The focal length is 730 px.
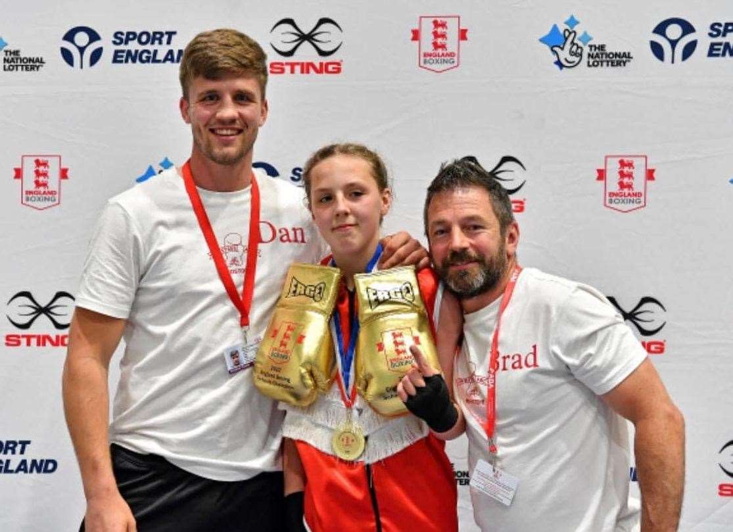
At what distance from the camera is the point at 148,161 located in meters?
2.70

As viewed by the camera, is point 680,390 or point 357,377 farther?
point 680,390

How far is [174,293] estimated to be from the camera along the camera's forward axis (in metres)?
1.95

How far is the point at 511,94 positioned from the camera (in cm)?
260

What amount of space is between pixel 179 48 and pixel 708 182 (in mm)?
1959

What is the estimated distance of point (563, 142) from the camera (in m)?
2.60

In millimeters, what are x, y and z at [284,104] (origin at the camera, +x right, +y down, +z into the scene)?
(-299, -587, 2660)

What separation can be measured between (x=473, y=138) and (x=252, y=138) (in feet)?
3.07

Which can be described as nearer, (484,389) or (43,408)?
(484,389)

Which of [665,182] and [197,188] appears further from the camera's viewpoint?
[665,182]

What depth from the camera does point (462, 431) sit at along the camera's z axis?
1.96m

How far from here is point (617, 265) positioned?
2.62 meters

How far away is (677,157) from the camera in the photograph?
8.48 ft

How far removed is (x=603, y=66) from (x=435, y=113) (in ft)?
2.01

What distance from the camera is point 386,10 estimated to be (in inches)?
103

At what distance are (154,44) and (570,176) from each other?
1.59m

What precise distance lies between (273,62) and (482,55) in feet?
2.47

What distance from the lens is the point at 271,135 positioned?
2676mm

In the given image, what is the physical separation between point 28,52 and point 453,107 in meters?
1.58

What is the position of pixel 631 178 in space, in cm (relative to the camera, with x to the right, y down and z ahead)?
(94, -31, 259)

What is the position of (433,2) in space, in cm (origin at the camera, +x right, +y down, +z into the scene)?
(24, -94, 260)
